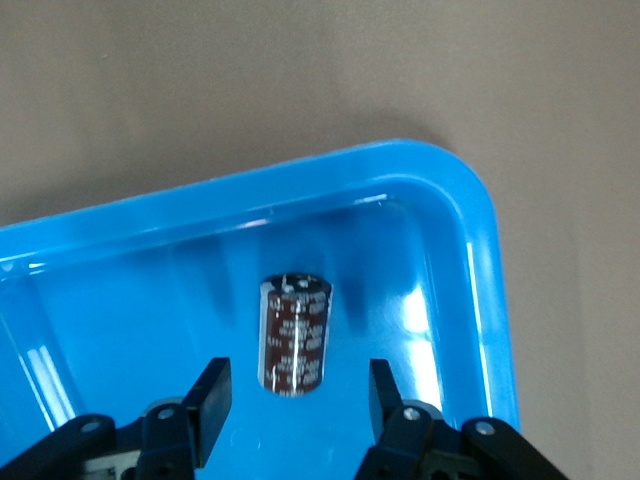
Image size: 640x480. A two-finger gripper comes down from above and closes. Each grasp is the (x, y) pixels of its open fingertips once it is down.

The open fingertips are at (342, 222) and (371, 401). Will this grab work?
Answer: No

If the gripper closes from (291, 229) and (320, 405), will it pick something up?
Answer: Yes

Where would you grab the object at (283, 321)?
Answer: [[244, 320], [353, 328]]

